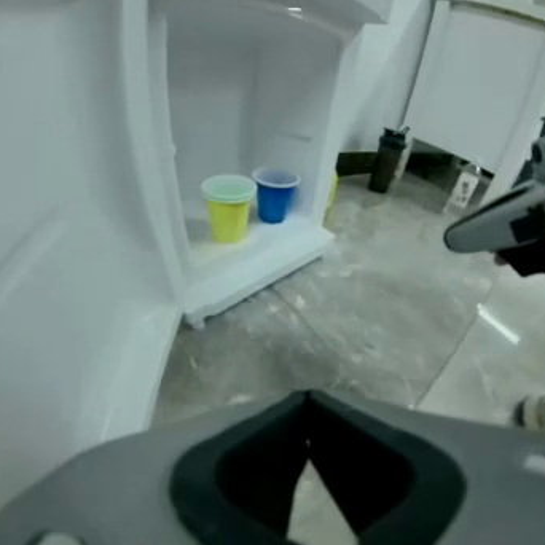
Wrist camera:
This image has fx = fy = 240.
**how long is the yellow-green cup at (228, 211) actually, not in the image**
about 0.102 m

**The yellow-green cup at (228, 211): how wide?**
about 0.059 m

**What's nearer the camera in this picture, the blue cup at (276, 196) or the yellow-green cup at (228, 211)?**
the yellow-green cup

